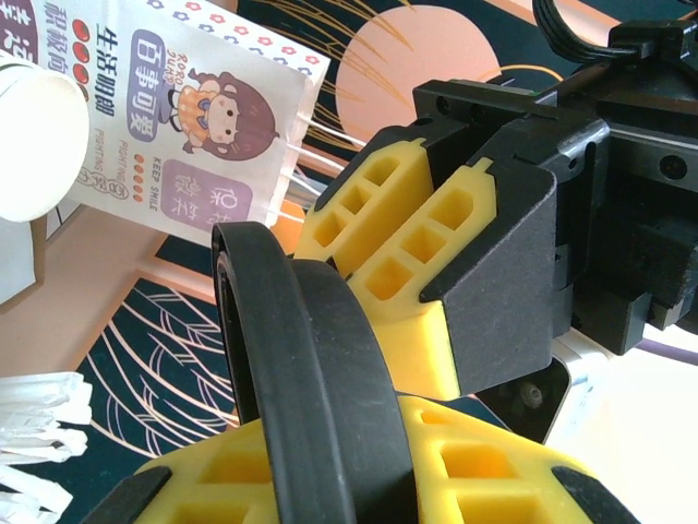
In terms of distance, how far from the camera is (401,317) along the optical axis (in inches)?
3.67

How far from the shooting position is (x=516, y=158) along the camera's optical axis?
0.10 meters

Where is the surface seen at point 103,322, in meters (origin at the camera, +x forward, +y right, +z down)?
(0.561, -0.322, 0.073)

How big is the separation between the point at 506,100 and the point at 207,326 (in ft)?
1.84

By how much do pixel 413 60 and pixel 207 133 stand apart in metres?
0.37

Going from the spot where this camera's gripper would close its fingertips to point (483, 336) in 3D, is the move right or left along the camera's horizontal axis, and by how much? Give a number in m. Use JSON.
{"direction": "right", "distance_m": 0.030}

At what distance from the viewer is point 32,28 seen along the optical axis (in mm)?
344

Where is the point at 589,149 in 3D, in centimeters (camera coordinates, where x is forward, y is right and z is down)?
(9.8, 5.5, -2.7)

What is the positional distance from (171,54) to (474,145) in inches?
12.12

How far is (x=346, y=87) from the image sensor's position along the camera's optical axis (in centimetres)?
65.9

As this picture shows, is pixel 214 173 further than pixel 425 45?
No

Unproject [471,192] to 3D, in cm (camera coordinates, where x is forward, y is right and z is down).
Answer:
(10.1, 2.9, -1.7)

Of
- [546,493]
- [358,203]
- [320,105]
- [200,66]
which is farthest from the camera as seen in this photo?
[320,105]

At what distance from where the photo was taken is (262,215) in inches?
16.66

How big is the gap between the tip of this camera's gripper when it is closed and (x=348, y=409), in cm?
4.0

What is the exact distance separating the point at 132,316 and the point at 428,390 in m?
0.57

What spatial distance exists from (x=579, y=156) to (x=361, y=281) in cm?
5.8

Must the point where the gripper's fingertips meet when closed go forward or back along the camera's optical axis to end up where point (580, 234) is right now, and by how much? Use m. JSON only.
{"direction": "forward", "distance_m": 0.021}

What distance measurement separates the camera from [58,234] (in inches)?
23.01

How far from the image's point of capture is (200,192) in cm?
41.1

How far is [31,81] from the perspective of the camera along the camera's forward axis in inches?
8.58

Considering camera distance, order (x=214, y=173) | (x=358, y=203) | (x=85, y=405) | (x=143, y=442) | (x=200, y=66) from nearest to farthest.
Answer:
(x=358, y=203) → (x=85, y=405) → (x=200, y=66) → (x=214, y=173) → (x=143, y=442)

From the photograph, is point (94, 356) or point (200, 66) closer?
point (200, 66)

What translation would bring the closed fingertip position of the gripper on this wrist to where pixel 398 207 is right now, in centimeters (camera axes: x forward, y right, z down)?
(3.1, 1.2, -5.1)

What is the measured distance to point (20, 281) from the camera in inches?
17.81

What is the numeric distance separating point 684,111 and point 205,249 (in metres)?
0.66
